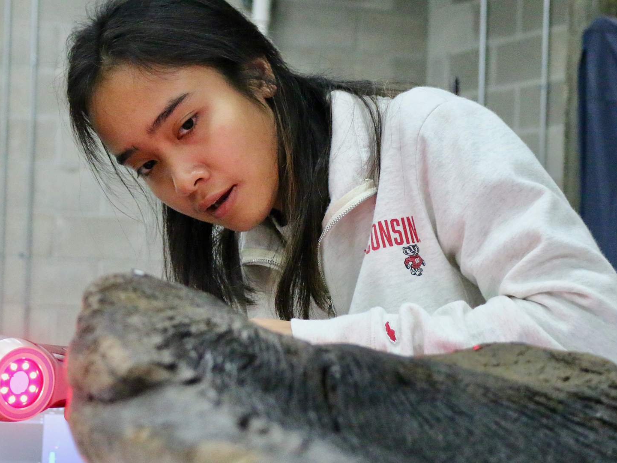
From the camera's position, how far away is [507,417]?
0.34 metres

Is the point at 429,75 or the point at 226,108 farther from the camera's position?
the point at 429,75

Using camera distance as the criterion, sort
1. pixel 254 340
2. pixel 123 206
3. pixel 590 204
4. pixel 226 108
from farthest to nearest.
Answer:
pixel 123 206, pixel 590 204, pixel 226 108, pixel 254 340

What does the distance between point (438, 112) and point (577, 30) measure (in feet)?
5.12

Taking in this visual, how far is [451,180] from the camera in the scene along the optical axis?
2.76 ft

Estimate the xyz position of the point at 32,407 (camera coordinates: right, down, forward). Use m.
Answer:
(-0.24, 0.15, 0.66)

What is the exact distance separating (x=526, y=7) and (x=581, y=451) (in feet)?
7.87

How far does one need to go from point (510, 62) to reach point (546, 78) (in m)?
0.17

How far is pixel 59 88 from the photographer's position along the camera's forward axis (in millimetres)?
2424

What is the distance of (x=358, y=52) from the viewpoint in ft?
9.24

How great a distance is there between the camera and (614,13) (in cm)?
217

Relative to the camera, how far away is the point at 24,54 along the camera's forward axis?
101 inches

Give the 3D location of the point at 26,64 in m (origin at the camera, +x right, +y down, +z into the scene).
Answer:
(-0.96, -0.57, 2.55)

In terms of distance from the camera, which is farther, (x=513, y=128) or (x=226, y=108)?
(x=513, y=128)

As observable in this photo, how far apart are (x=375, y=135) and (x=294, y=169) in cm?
12

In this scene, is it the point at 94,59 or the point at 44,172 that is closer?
the point at 94,59

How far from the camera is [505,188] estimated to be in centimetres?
77

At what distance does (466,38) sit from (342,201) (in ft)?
6.46

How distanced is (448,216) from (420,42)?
86.3 inches

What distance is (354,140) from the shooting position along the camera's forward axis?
0.97 meters

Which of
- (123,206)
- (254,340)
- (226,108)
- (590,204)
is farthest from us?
(123,206)

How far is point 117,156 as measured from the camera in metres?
1.00

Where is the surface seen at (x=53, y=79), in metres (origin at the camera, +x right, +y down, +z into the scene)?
(-0.87, -0.52, 2.55)
